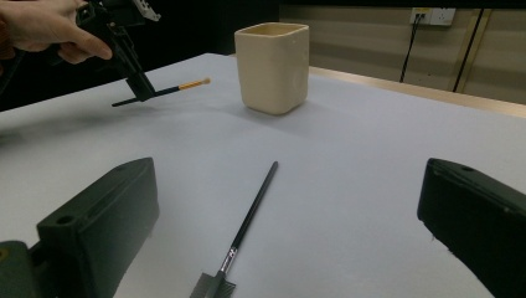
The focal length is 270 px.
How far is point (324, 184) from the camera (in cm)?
26.0
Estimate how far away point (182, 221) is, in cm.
23.3
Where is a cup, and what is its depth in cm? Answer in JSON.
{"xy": [271, 42], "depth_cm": 32.5}
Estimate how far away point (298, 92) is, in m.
0.384
